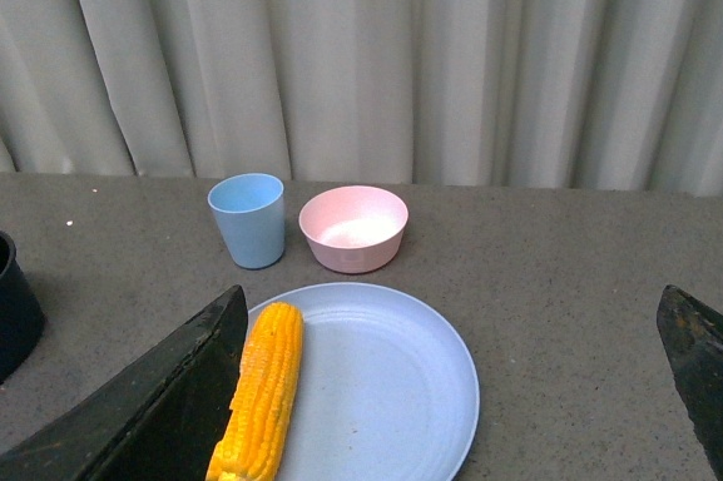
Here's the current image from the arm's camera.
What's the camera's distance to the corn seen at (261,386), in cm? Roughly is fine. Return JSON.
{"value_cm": 35}
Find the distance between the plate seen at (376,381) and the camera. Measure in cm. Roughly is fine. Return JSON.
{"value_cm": 41}
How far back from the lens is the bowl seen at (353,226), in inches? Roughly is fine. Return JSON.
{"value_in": 23}
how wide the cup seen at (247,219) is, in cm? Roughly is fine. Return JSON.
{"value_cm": 7}
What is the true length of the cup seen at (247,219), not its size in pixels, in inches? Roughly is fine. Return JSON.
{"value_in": 4}
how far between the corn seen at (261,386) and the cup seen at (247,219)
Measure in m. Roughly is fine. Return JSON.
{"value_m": 0.19}
